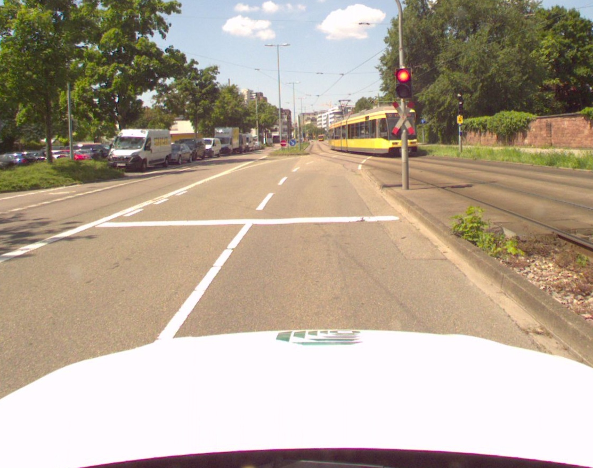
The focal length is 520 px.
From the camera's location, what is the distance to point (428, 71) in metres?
51.3

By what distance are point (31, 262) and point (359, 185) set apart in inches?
403

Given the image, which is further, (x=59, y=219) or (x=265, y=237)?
(x=59, y=219)

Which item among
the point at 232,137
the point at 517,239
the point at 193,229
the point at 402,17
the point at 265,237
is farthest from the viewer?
the point at 232,137

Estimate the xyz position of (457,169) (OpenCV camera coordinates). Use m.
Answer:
(6.18, -2.46, 19.46)

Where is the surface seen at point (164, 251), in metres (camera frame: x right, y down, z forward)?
(-1.80, 0.20, 7.30)

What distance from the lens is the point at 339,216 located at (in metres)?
9.74

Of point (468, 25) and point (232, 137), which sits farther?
point (232, 137)

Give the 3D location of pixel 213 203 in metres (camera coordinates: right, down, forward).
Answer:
(-1.92, -0.74, 12.26)

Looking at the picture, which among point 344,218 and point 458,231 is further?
point 344,218

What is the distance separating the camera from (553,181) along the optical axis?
523 inches

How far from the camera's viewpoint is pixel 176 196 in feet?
46.7

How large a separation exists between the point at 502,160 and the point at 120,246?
742 inches

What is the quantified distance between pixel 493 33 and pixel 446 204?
46.4 meters

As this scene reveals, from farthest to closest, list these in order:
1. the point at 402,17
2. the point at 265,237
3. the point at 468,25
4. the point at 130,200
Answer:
the point at 468,25, the point at 130,200, the point at 402,17, the point at 265,237

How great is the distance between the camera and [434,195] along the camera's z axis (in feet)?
37.5

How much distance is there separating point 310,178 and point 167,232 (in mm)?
10872

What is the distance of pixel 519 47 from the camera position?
172ft

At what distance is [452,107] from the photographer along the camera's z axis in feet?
160

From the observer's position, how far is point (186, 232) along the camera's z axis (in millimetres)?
8808

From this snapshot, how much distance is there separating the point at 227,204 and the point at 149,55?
25.0 meters

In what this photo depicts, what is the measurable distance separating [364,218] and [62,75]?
1911 cm

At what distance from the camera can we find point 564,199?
32.5 ft
